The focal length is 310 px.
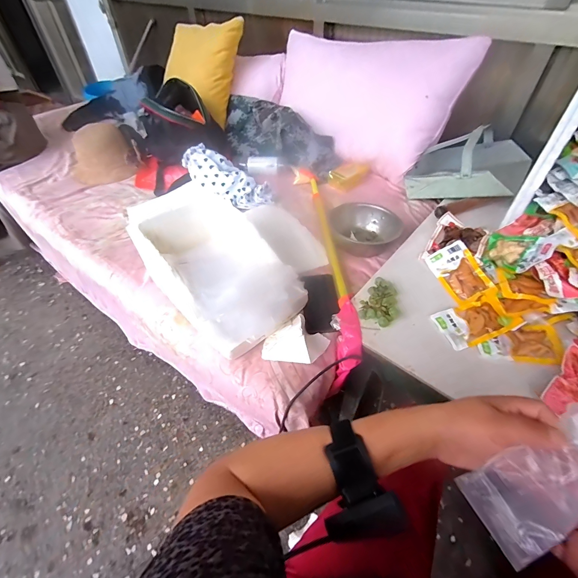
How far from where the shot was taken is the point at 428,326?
1.918 ft

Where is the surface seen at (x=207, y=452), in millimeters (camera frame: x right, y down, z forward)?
(-229, 459, 872)

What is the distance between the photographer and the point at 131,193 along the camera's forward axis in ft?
3.40

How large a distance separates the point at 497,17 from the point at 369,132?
0.42 meters

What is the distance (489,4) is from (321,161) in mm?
589

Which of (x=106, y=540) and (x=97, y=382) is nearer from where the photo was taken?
(x=106, y=540)

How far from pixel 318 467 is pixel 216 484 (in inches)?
3.61

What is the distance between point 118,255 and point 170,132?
17.40 inches

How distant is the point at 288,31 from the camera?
3.785 ft

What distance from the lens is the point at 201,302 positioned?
56.8 centimetres

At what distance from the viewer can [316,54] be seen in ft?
3.52

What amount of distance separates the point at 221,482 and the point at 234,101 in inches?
46.69

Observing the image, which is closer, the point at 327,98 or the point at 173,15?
the point at 327,98

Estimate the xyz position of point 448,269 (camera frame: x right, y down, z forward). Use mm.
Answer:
(341, -41, 663)

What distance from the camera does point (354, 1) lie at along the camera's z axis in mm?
1029

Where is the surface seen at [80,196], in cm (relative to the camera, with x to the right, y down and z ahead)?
(-69.1, -30.6, 103.5)

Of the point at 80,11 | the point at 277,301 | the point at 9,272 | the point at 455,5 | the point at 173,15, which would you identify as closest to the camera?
the point at 277,301

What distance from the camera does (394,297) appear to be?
0.62m

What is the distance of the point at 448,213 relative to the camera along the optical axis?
0.79 m

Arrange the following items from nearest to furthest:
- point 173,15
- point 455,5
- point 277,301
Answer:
point 277,301 < point 455,5 < point 173,15

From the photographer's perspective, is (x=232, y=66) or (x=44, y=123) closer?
(x=232, y=66)

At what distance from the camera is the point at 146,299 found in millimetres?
724

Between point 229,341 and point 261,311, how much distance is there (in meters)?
0.08
